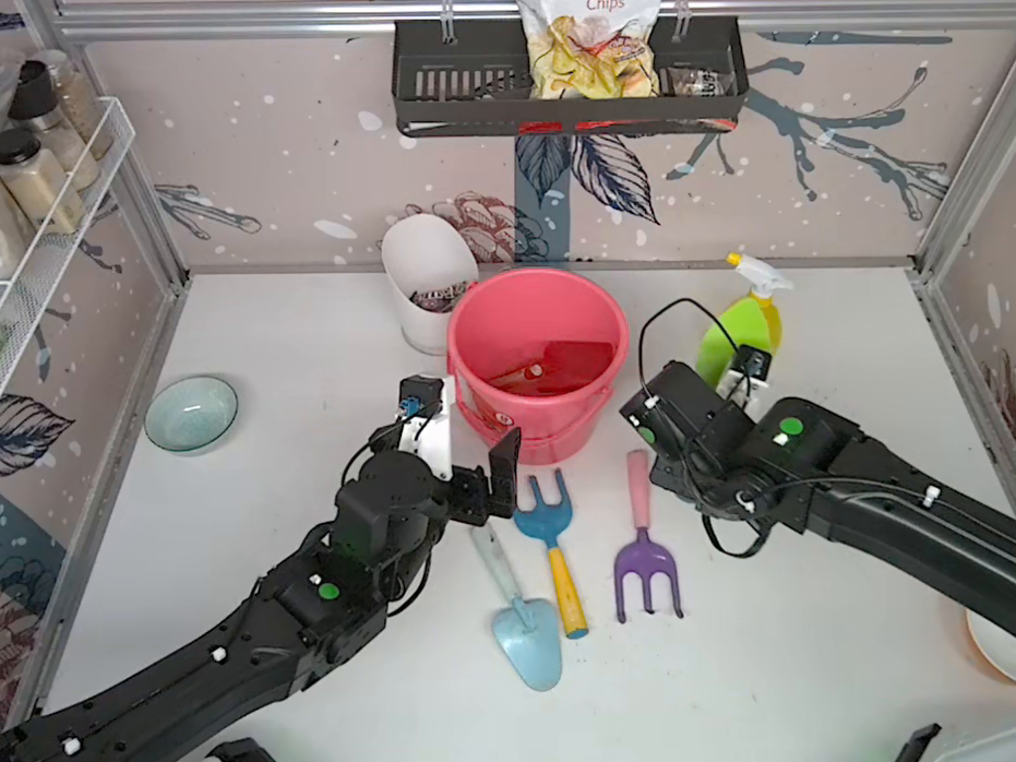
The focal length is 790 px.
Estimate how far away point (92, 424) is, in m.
1.08
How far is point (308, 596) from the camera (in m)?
0.59
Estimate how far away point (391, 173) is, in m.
1.14
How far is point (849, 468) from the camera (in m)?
0.52
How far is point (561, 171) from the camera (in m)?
1.17
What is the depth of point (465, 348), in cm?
92.5
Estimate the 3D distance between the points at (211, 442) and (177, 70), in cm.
48.4
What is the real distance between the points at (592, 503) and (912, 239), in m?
0.70
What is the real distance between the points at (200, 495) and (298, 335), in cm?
26.8
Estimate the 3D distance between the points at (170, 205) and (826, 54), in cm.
95.6
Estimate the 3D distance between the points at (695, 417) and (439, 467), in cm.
22.9
